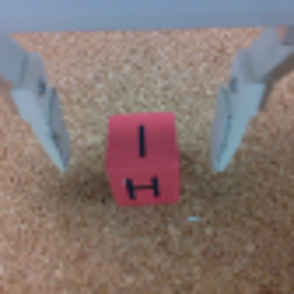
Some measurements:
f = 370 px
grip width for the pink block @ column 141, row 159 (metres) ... 0.033
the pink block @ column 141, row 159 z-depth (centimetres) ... 17.1
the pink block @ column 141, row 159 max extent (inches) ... 1.8
